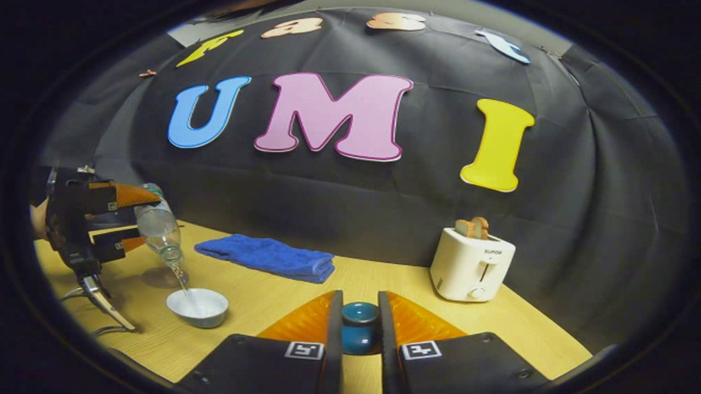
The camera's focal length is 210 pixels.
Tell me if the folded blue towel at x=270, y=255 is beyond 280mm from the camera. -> Yes
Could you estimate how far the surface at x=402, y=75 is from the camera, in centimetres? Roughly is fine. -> The range from the camera to the surface at x=402, y=75 is 44cm.
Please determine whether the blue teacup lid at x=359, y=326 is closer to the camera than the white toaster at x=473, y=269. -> Yes
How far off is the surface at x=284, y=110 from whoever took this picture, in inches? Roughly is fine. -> The surface at x=284, y=110 is at a depth of 19in.
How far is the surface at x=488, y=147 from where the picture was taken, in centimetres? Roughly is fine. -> In this image, the depth of the surface at x=488, y=147 is roughly 43cm.
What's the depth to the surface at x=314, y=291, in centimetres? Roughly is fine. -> The surface at x=314, y=291 sits 33cm from the camera.
